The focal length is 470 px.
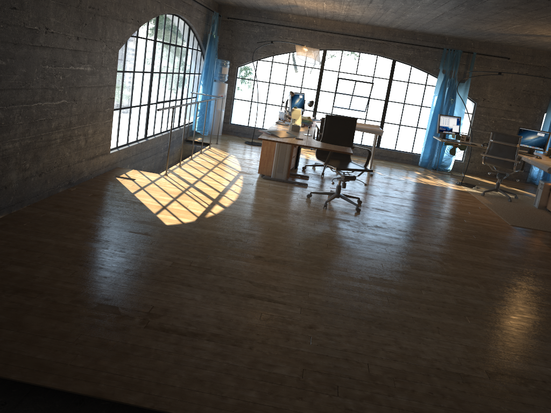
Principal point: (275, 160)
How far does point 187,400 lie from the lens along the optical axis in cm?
202

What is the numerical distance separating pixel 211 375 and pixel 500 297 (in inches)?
96.5

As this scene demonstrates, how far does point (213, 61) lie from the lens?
28.5 ft

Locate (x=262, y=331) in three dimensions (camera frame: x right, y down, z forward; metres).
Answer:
(-0.07, 0.95, 2.64)

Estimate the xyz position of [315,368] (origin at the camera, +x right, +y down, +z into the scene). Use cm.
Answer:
(20, 104, 238)

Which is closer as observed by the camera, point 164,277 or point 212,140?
point 164,277

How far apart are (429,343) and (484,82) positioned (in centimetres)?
741

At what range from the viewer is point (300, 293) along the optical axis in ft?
10.4

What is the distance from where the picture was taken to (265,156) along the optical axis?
20.6ft

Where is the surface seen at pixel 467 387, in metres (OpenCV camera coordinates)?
(0.98, 1.16, 2.42)

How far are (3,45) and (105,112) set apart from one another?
1807 mm

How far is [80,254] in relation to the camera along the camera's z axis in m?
3.26

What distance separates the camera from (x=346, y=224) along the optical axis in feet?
15.9

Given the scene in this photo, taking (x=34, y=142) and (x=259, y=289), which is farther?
(x=34, y=142)

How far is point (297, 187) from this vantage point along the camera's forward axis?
6081 millimetres

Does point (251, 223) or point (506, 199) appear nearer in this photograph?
point (251, 223)

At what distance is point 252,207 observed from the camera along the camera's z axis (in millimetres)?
4950

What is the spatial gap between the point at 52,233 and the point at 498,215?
5.32 meters

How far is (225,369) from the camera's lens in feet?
7.43

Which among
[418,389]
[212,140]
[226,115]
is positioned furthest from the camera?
[226,115]

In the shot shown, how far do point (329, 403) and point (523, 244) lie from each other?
3832 millimetres

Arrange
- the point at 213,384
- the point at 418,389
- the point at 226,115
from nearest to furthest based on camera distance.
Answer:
the point at 213,384 → the point at 418,389 → the point at 226,115

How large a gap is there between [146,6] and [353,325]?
4604 mm
